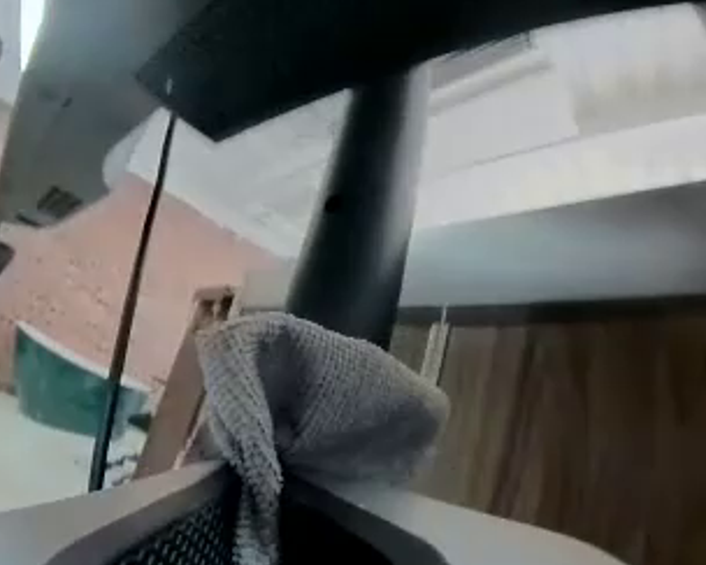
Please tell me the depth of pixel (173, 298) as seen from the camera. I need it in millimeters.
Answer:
3812 mm
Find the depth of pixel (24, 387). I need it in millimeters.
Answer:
1990 mm
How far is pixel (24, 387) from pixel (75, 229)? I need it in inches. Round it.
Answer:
68 in
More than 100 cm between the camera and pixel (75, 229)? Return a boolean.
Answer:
True
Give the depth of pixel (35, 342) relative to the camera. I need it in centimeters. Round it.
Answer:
210 cm
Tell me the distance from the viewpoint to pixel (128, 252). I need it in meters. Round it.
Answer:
3.34 m
